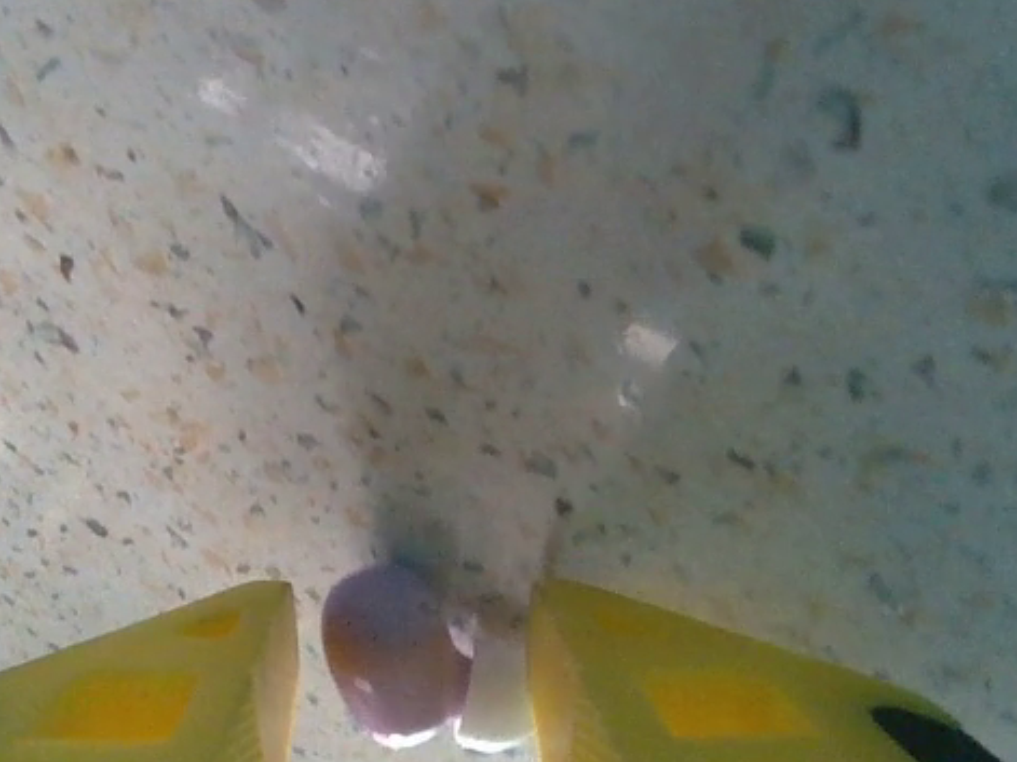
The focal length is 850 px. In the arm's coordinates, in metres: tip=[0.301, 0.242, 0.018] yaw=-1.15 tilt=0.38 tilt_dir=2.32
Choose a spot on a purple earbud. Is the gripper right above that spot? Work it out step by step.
Purple earbud: pixel (389, 648)
Going straight down, the gripper lands at: (410, 622)
Gap right in the image ≈ -0.002 m
Gap up in the image ≈ -0.001 m
Image right, in the arm's axes = (cos(yaw), sin(yaw)) = (cos(-1.15), sin(-1.15)) = (0.408, -0.913)
Image up, in the arm's axes = (-sin(yaw), cos(yaw)) = (0.913, 0.408)
Move = gap right · image right + gap up · image up = -0.002 · (0.408, -0.913) + (-0.001) · (0.913, 0.408) = (-0.002, 0.001) m
Target = tip + move = (0.301, 0.242) + (-0.002, 0.001) = (0.299, 0.243) m
Distance to move = √((-0.002)² + 0.001²) = 0.002 m
Lined up (within 0.02 m)? 0.002 < 0.02, so yes
